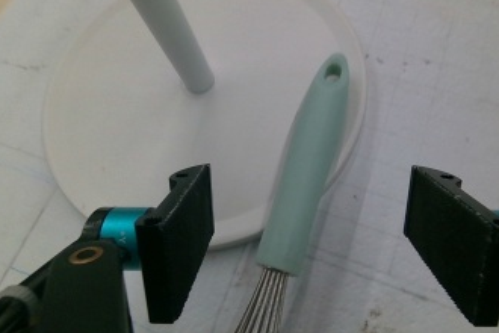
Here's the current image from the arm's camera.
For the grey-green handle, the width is 0.02 metres.
